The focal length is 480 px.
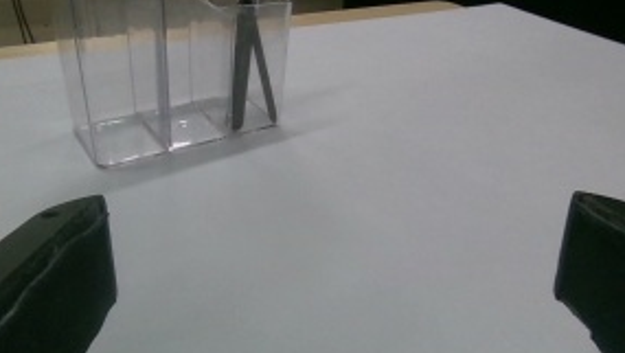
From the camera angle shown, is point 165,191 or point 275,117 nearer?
point 165,191

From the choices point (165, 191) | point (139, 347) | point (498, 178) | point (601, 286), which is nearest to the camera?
point (601, 286)

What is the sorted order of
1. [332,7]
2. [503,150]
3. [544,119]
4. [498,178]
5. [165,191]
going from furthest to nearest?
[332,7] → [544,119] → [503,150] → [498,178] → [165,191]

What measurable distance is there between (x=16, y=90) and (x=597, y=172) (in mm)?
411

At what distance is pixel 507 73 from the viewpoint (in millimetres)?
474

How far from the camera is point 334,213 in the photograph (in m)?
0.26

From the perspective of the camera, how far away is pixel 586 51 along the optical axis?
0.56 meters

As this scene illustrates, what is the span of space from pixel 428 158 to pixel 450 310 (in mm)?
130

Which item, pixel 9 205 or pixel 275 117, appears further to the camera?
pixel 275 117

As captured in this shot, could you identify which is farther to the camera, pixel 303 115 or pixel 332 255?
pixel 303 115

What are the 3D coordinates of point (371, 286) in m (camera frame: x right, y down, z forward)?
(0.027, 0.050, 0.220)

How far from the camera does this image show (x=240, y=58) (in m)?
0.28

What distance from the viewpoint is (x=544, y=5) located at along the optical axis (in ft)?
3.85

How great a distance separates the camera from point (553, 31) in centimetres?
61.2

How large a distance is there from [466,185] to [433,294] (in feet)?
0.34

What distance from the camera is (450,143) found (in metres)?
0.34

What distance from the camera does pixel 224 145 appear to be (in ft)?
1.00

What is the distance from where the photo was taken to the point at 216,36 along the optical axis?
10.43 inches

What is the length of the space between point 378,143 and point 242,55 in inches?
4.39

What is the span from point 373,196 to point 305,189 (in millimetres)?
40

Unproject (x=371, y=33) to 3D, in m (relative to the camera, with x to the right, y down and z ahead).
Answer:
(0.065, -0.157, 0.530)

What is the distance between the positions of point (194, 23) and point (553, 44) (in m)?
0.47

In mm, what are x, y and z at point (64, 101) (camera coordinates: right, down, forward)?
(-176, -53, 329)
